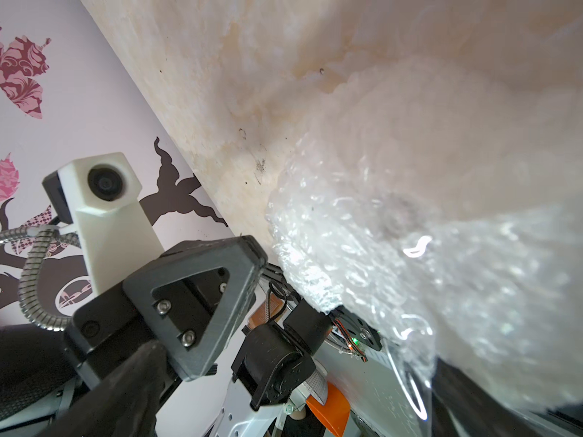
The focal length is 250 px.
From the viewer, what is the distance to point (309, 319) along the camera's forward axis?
368mm

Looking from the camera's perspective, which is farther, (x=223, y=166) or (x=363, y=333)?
(x=223, y=166)

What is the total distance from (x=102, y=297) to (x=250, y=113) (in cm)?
19.6

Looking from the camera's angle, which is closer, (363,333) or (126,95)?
(363,333)

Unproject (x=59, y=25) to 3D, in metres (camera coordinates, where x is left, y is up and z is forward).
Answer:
(0.449, 0.348, 0.457)

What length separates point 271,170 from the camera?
0.951ft

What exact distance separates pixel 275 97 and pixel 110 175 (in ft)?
0.452

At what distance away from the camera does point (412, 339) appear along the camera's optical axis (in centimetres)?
8.4

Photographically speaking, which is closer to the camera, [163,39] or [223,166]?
[163,39]

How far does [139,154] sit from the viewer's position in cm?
53.9

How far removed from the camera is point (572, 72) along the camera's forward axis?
3.55 inches

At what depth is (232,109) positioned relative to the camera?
0.275 meters

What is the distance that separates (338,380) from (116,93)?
2.663ft

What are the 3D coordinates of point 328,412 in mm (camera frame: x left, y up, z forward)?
(-97, -478, 660)

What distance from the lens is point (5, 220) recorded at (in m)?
0.427

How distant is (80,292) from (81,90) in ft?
1.244

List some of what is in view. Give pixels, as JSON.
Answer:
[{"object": "wrap", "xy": [438, 246]}]

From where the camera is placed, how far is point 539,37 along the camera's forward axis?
0.299 feet
